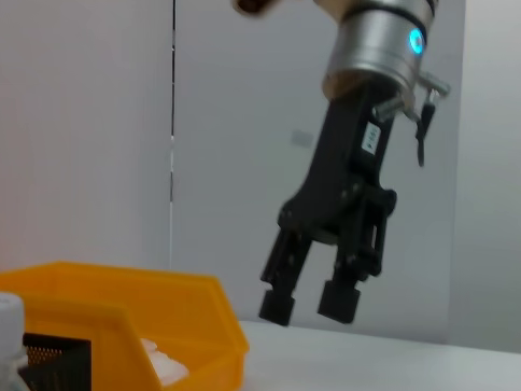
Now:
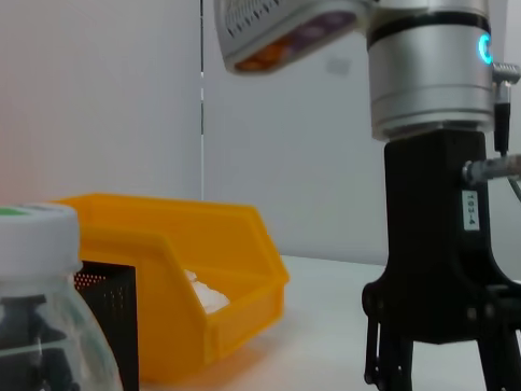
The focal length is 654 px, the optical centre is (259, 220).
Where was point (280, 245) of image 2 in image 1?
[246, 311]
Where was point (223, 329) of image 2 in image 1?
out of view
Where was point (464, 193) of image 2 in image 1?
moved
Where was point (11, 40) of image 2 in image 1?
out of view
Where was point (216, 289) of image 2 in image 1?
[176, 359]
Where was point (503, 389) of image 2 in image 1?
moved
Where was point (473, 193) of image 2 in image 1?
moved
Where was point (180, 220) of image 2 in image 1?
[142, 290]
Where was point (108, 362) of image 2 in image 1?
out of view
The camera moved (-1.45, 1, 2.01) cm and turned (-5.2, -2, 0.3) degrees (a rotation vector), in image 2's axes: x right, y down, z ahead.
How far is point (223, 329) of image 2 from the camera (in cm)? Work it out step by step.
In image 1: out of view, so can't triangulate
Estimated depth: about 46.5 cm
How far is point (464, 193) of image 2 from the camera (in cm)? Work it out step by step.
In image 1: it moved, so can't triangulate
Estimated depth: about 27.1 cm
